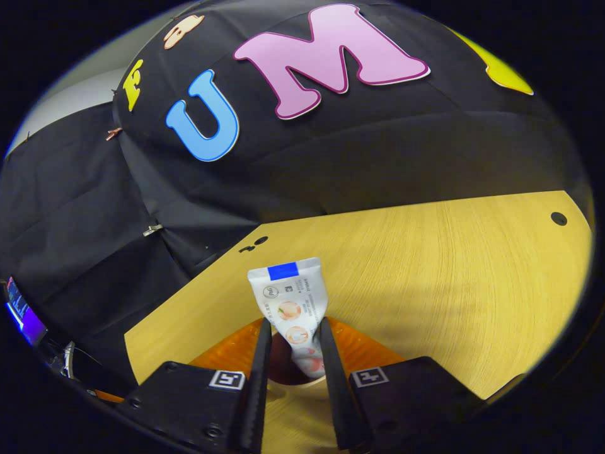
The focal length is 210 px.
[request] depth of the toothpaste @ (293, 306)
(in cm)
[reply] 11 centimeters
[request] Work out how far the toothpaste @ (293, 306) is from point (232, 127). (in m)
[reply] 0.59 meters
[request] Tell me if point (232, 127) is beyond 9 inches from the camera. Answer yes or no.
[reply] yes
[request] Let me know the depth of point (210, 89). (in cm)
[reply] 43 centimeters
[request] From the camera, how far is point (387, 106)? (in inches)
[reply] 13 inches
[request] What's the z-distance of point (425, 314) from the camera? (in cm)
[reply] 19 centimeters
